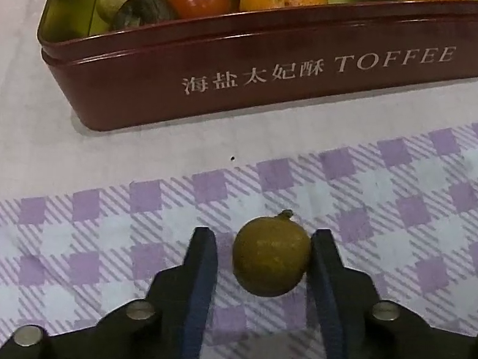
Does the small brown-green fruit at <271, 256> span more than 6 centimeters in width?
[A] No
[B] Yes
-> [A]
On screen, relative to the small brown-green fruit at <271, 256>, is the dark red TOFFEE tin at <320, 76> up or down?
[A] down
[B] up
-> [B]
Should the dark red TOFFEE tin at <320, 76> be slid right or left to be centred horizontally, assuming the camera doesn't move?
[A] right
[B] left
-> [B]
